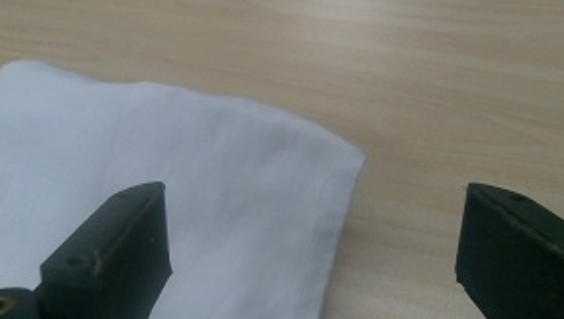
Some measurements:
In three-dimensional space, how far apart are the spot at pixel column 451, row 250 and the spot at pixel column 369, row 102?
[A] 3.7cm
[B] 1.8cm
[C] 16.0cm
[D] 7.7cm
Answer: D
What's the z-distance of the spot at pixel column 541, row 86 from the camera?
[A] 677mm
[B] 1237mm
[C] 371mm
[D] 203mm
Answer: D
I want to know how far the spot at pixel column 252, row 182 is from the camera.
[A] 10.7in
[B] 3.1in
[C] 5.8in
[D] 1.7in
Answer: C
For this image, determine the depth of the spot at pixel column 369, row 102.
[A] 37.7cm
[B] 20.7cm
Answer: B
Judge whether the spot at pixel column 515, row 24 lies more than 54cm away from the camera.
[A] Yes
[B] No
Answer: B
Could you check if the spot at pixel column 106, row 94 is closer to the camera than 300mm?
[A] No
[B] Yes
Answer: B
